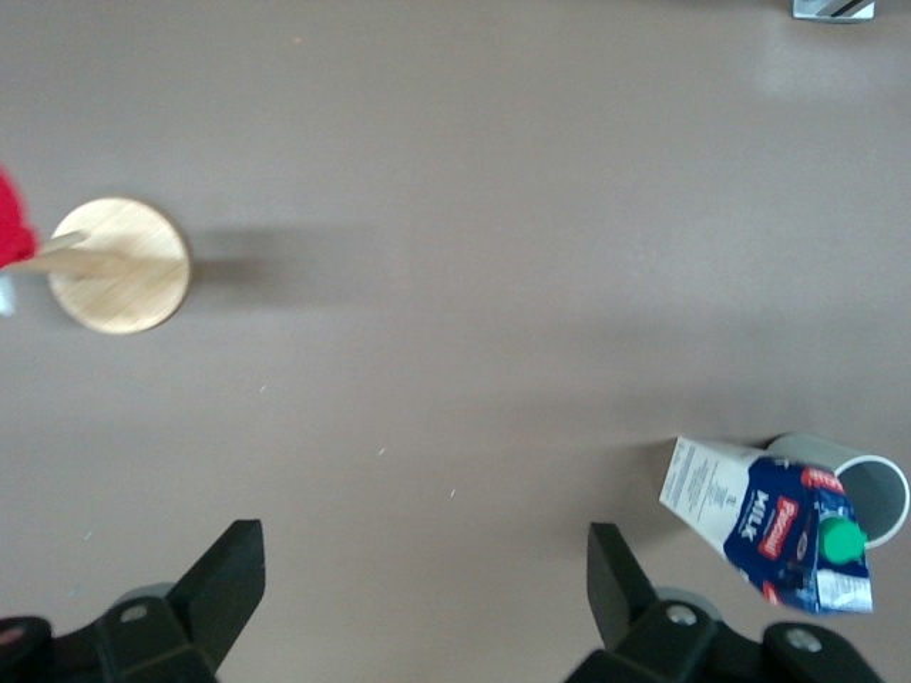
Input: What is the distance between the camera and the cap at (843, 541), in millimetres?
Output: The distance between the lens and the cap at (843, 541) is 387 mm.
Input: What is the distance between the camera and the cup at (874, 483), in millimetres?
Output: The distance between the lens and the cup at (874, 483) is 514 mm.
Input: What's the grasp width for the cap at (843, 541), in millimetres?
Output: In reality, the cap at (843, 541) is 33 mm wide.
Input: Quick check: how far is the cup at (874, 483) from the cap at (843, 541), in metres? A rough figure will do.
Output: Taking depth into account, the cup at (874, 483) and the cap at (843, 541) are 0.17 m apart.
